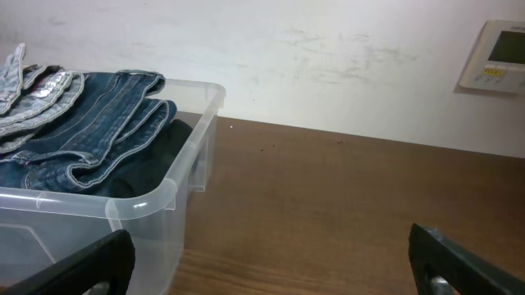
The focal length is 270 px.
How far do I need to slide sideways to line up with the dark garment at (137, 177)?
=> Measured sideways from the fingers, the position of the dark garment at (137, 177) is 0.117 m left.
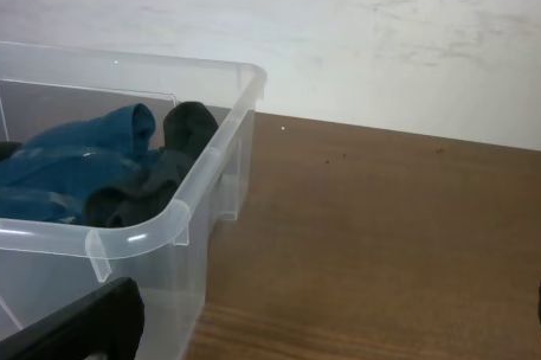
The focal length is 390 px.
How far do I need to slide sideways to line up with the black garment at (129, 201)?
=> Measured sideways from the fingers, the position of the black garment at (129, 201) is 0.125 m left.
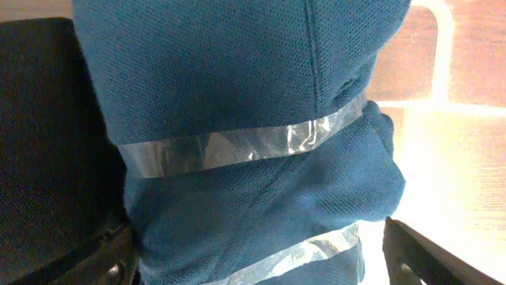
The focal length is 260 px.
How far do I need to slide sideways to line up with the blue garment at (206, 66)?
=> Measured sideways from the fingers, the position of the blue garment at (206, 66) is 0.015 m left.
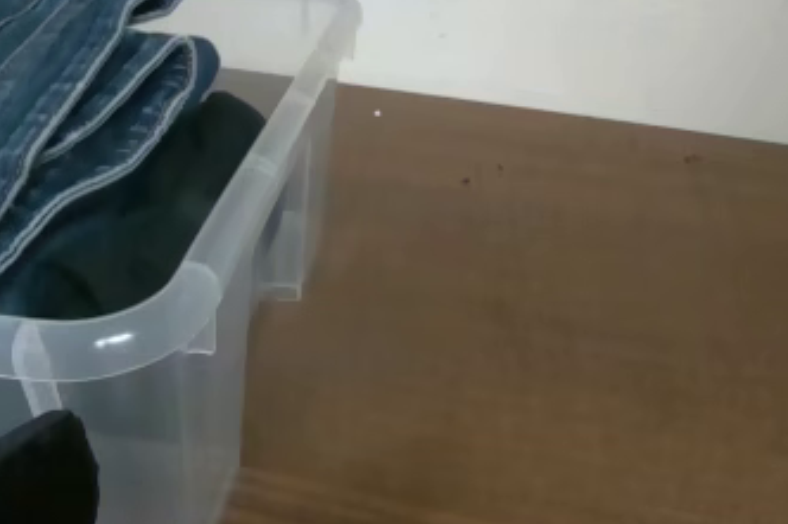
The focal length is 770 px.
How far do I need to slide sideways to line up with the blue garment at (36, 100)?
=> Measured sideways from the fingers, the position of the blue garment at (36, 100) is 0.155 m left.
